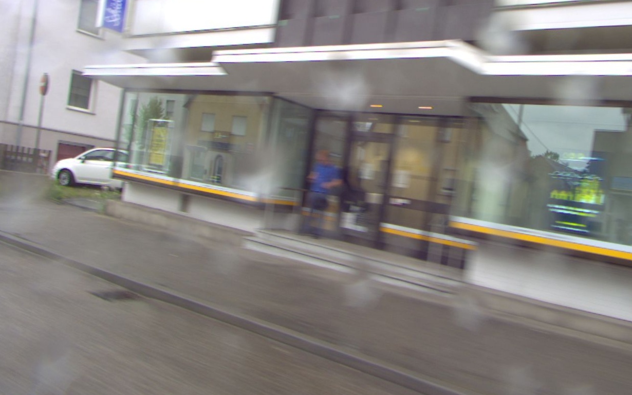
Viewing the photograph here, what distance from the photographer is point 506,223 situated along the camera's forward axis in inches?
304

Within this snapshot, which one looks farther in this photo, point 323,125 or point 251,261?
point 323,125

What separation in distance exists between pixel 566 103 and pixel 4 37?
19.8 meters

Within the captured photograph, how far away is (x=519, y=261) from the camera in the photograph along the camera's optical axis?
7.15 meters

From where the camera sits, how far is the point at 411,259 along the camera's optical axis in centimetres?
923

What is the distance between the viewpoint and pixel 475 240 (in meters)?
7.22

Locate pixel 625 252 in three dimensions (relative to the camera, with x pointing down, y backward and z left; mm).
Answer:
(663, -5905, -3851)

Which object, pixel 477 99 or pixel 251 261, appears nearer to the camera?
pixel 477 99

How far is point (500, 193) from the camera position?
738 centimetres

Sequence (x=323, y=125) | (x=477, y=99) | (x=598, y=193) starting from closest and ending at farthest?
1. (x=598, y=193)
2. (x=477, y=99)
3. (x=323, y=125)

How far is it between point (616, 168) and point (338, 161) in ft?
22.4

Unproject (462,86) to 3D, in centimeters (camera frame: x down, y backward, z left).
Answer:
(-154, -713, -211)

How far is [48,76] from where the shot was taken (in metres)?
19.7

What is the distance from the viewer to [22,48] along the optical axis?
19023mm

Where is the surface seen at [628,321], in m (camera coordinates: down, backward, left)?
(1.56, -6.17, -4.07)

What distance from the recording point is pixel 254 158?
1162cm

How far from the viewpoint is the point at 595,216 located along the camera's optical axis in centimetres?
630

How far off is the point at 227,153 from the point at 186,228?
1885 mm

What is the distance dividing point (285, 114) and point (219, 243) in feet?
9.53

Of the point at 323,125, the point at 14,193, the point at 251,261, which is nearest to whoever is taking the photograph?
the point at 251,261

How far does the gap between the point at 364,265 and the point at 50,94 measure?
15.9m

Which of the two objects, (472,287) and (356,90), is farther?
(356,90)

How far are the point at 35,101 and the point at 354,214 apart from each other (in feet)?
44.3
